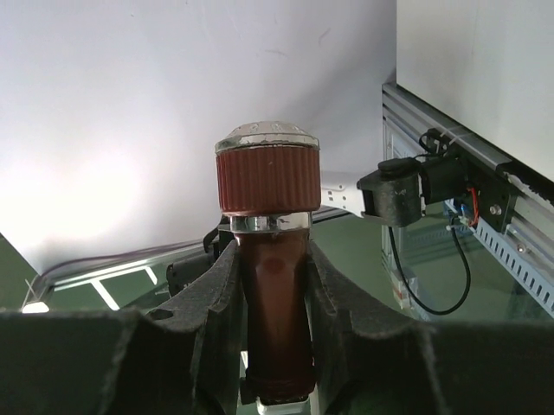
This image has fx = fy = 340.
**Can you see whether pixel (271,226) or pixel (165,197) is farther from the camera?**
pixel (165,197)

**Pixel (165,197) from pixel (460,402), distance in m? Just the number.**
0.815

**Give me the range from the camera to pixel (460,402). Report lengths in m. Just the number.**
0.030

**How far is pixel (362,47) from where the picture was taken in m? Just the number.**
0.668

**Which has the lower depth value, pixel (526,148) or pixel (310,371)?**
pixel (310,371)

